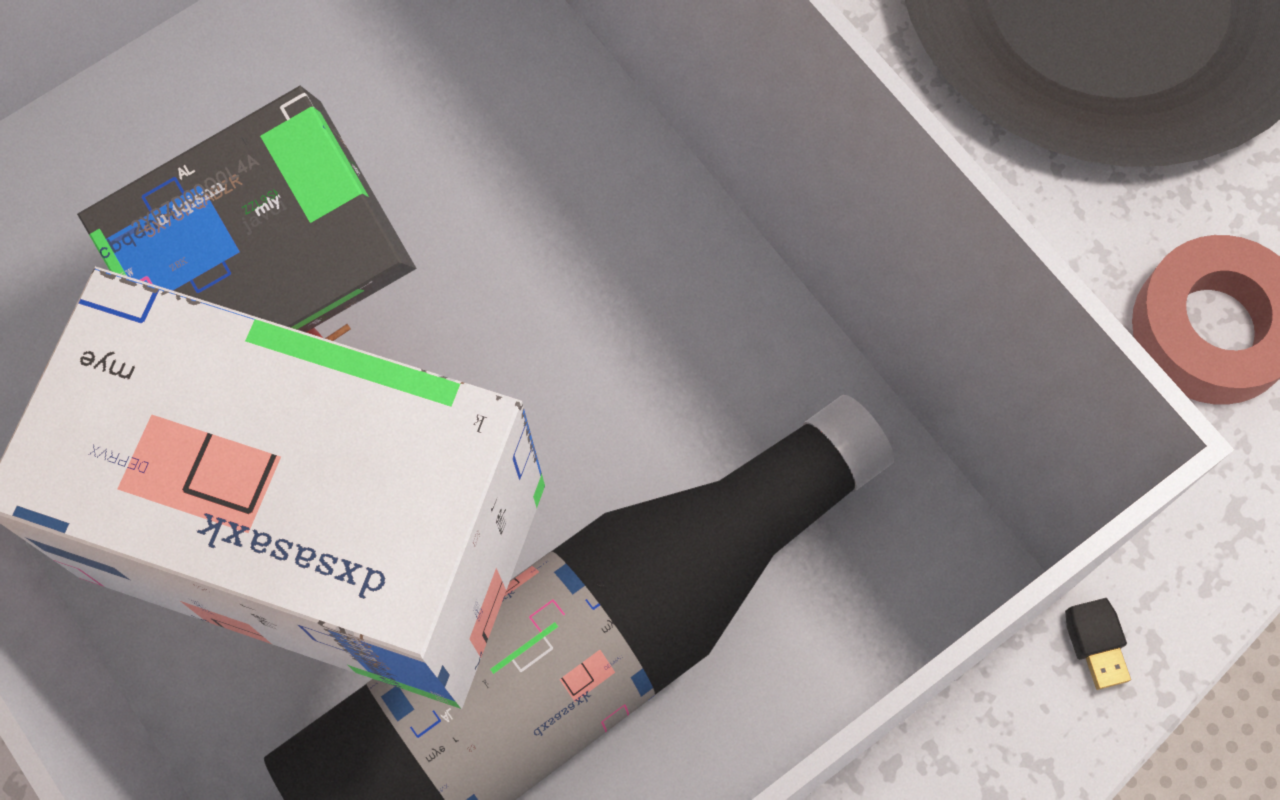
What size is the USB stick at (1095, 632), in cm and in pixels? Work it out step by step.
Actual size ≈ 3.0 cm
Endpoints: (1086, 602), (1113, 685)
Size in the image = √((1113 - 1086)² + (685 - 602)²) = 87 px
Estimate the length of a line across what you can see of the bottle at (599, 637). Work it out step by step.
Actual size ≈ 5.9 cm
Endpoints: (542, 557), (645, 701)
Size in the image = √((645 - 542)² + (701 - 557)²) = 177 px
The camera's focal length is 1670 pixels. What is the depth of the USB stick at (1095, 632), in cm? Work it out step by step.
Depth = focal length × actual size / size in the image = 1670 × 3.0 / 87 = 57.6 cm
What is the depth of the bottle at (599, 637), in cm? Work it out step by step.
Depth = focal length × actual size / size in the image = 1670 × 5.9 / 177 = 55.7 cm
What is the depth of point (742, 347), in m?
0.630
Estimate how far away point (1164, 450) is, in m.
0.466
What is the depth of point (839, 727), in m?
0.584
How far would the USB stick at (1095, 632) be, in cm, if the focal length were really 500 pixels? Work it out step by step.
Depth = focal length × actual size / size in the image = 500 × 3.0 / 87 = 17.2 cm
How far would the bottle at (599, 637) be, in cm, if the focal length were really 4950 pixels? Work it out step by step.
Depth = focal length × actual size / size in the image = 4950 × 5.9 / 177 = 165.0 cm
